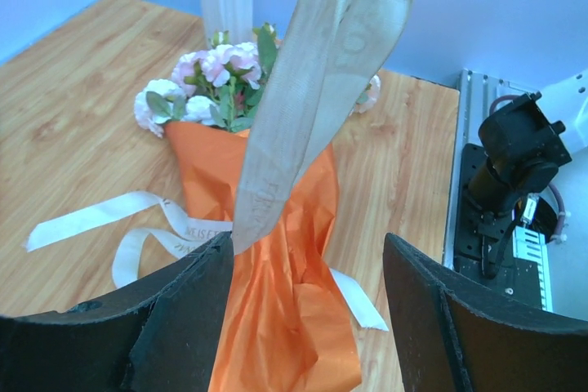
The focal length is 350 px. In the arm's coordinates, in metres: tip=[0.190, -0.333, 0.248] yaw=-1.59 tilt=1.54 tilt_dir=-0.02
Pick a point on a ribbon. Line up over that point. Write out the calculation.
Ribbon: pixel (196, 230)
Going straight down, the gripper lands at: (293, 350)
Gap right in the picture ~ -0.107 m
Gap up in the picture ~ 0.126 m
Picture right, in the arm's axes = (cos(yaw), sin(yaw)) = (cos(-1.59), sin(-1.59)) = (-0.019, -1.000)
Picture up, in the arm's axes = (-sin(yaw), cos(yaw)) = (1.000, -0.019)
Move = gap right * picture right + gap up * picture up = -0.107 * (-0.019, -1.000) + 0.126 * (1.000, -0.019) = (0.128, 0.105) m
New position = tip + move = (0.190, -0.333) + (0.128, 0.105) = (0.318, -0.228) m
Distance to move = sqrt(0.128**2 + 0.105**2) = 0.166 m
Lined up already (within 0.02 m)? 0.166 >= 0.02, so no
